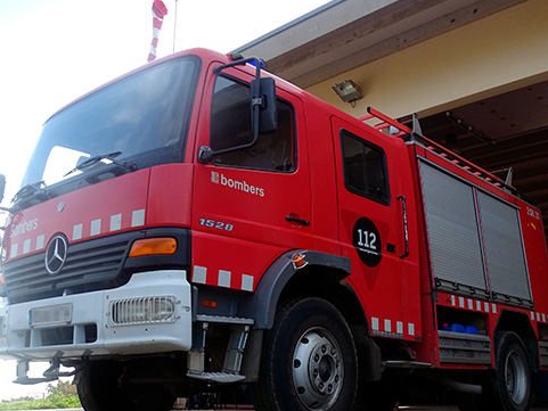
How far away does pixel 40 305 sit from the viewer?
431 centimetres

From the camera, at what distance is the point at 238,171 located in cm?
430

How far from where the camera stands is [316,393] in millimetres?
4344

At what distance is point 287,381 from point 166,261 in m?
1.12

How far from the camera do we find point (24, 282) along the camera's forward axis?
466 cm

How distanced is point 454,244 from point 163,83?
11.3ft

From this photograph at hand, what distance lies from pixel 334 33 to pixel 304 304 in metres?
6.79

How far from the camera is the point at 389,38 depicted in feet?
34.6

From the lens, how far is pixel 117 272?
13.0ft

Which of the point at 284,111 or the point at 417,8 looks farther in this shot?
the point at 417,8

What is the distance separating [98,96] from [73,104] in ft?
1.14

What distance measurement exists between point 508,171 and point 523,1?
2.49 metres

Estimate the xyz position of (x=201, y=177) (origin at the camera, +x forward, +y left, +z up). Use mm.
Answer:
(4032, 449, 174)

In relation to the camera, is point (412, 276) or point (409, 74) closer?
point (412, 276)

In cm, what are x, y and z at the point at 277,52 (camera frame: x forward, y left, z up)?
(1094, -6, 253)

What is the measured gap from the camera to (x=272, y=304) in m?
4.08

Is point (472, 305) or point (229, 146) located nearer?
point (229, 146)

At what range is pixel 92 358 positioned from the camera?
4.62 meters

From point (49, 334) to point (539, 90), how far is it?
8.88 m

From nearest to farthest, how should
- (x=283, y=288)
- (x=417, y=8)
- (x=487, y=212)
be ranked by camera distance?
(x=283, y=288)
(x=487, y=212)
(x=417, y=8)

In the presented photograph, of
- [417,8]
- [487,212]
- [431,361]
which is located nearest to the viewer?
[431,361]

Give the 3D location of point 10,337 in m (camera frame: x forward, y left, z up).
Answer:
(4.58, 1.85, -0.93)

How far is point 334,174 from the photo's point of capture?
16.7 ft
